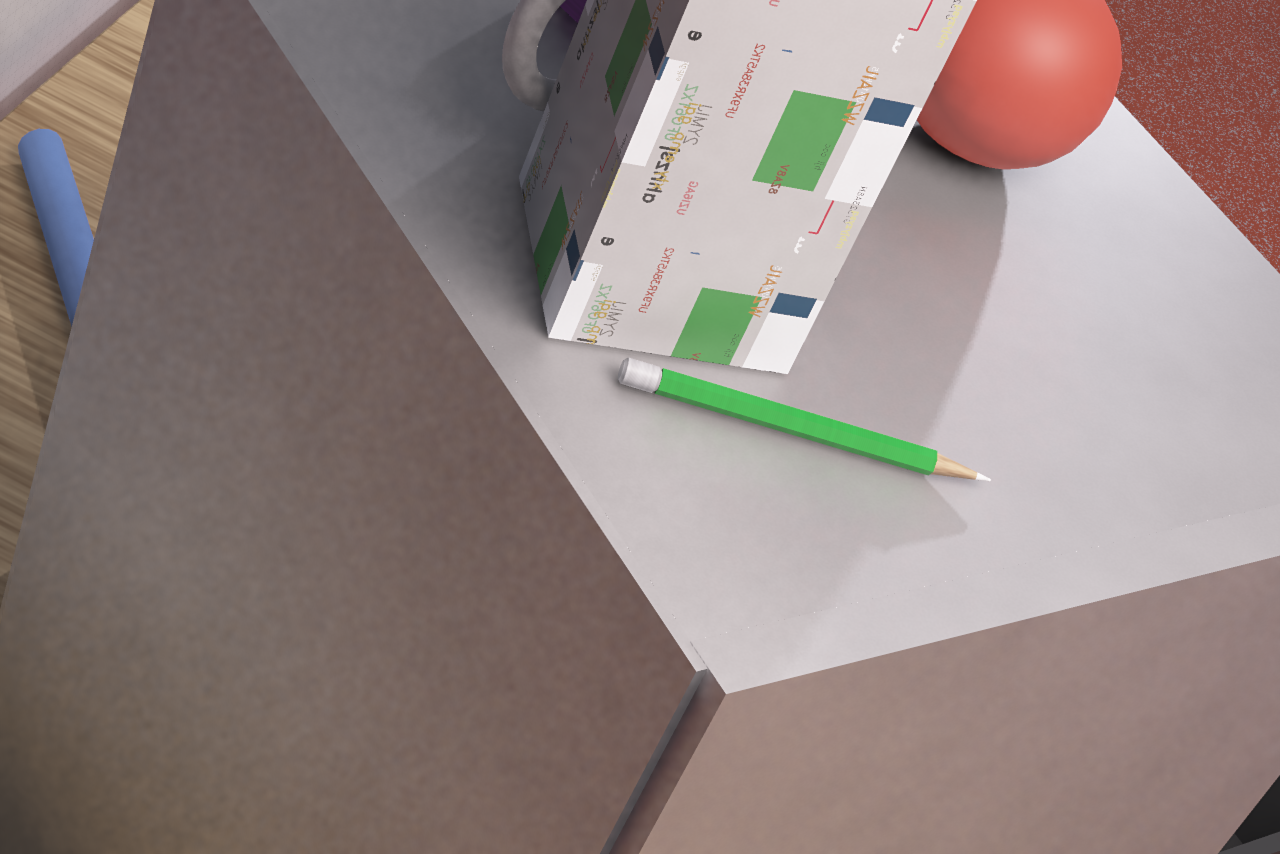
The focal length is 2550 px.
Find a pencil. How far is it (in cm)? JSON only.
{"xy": [790, 420], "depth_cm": 70.8}
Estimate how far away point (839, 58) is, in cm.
65.3
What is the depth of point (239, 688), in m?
0.849
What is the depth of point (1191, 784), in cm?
85.4
